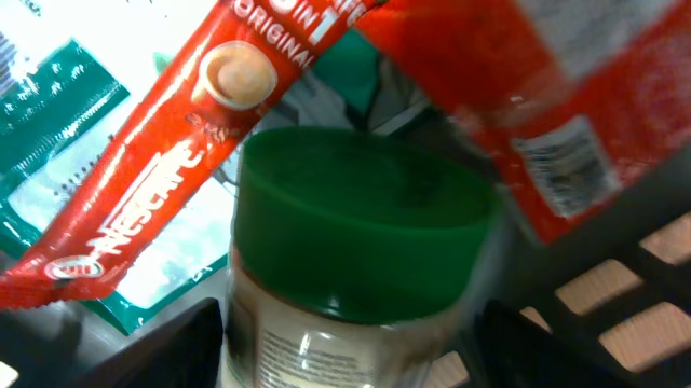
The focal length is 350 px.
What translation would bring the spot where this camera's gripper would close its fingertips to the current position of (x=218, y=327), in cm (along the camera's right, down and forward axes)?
(-3.5, 0.3, 0.1)

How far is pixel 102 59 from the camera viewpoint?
3.75 inches

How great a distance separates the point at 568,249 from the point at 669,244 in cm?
3.3

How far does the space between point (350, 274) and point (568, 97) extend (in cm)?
7.8

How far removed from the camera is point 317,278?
0.231ft

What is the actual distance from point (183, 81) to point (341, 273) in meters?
0.062

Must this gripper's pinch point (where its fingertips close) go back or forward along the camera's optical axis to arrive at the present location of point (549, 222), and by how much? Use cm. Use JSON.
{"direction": "forward", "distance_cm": 3.5}

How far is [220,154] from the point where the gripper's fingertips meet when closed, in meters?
0.058

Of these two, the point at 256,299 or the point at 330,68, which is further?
the point at 330,68

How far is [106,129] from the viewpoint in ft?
0.345

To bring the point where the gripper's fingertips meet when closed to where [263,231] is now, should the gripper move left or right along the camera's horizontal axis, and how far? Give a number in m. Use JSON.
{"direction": "left", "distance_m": 0.017}

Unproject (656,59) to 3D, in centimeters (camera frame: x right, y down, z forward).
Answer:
(8.2, -3.6, 9.3)

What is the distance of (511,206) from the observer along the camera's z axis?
132 millimetres

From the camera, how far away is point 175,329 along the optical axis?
7.7 centimetres

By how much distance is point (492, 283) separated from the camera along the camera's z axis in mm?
147

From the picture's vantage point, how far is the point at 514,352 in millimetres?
75

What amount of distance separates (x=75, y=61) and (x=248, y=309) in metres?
0.084

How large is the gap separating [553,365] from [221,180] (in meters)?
0.102

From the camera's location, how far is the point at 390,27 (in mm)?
92

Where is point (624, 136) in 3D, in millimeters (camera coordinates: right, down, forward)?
(83, -18, 104)

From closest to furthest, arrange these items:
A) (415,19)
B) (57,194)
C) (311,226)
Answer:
(311,226) → (415,19) → (57,194)

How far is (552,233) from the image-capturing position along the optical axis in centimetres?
13.4

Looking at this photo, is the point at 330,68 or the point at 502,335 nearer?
the point at 502,335

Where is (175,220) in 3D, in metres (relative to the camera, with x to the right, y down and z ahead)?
(-0.060, 0.009, 0.121)

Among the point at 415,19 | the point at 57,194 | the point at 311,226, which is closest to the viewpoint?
the point at 311,226

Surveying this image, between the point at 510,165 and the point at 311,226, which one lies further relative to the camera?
the point at 510,165

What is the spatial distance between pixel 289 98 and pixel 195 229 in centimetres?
5.8
